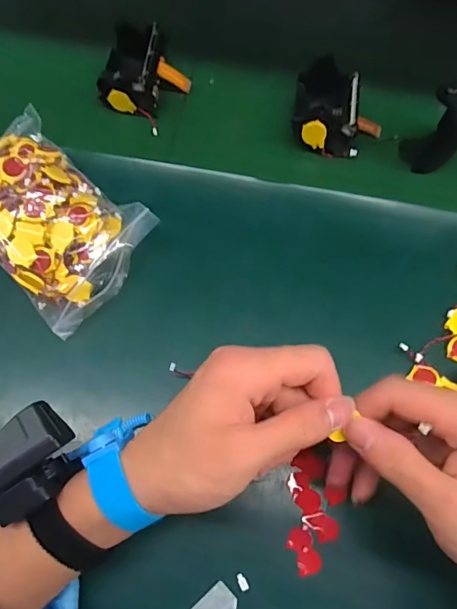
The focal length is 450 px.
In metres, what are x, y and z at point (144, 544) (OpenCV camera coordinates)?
(-0.058, 0.167, 0.290)

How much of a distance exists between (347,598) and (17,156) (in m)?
0.399

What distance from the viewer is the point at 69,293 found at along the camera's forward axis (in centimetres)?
33.6

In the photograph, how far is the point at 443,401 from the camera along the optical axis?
0.724ft

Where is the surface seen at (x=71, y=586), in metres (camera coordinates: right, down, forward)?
(-0.099, 0.178, 0.259)

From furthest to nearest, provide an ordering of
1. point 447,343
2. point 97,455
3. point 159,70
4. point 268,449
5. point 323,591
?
point 159,70 → point 447,343 → point 323,591 → point 97,455 → point 268,449

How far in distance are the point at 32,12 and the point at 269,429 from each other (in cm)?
174.7

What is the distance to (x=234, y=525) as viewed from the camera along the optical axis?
0.978 ft

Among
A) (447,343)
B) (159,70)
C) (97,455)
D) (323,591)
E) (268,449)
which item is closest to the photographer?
(268,449)

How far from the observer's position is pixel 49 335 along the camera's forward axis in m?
0.333

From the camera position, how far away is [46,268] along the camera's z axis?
337 mm

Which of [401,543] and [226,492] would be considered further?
[401,543]

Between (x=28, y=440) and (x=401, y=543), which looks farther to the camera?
(x=401, y=543)

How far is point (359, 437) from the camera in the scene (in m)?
0.230

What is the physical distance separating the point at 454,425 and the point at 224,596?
186 mm

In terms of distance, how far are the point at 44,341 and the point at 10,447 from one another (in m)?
0.120

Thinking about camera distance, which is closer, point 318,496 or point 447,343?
point 318,496

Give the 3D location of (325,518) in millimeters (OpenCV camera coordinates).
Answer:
(66, 148, 297)

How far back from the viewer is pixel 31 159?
1.175 ft

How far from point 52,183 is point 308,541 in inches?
12.64

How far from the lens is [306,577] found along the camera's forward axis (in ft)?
0.928

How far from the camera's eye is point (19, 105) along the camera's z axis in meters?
1.695

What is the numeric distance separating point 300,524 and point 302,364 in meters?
0.143
